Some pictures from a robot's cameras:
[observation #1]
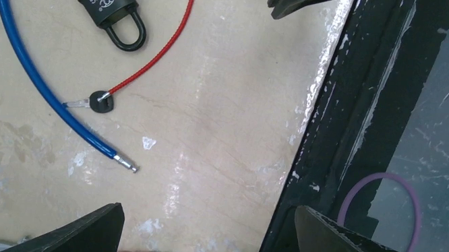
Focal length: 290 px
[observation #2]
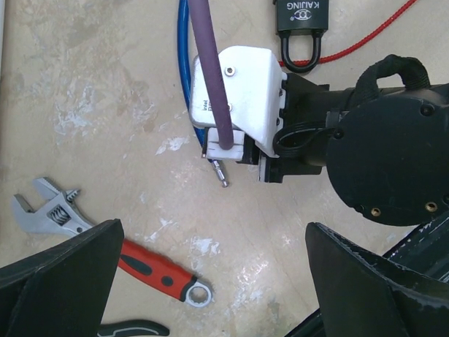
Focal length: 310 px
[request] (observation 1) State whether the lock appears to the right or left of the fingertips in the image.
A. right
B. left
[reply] B
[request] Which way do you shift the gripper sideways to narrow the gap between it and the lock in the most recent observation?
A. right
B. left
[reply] A
